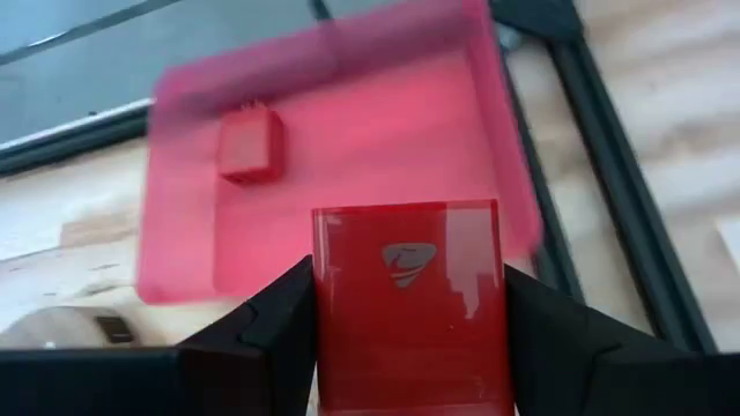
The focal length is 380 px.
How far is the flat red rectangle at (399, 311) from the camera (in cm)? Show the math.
Physical size: about 4.2 cm
Opposite edges: (318, 315), (504, 307)
Size in pixels = sqrt((504 - 318)^2 + (315 - 307)^2) = 186 px
Distance from the camera = focal length * physical size / size in pixels = 380 * 4.2 / 186 = 8.6 cm
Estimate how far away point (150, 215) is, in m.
0.260
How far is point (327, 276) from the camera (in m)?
0.086
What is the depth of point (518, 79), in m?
0.296
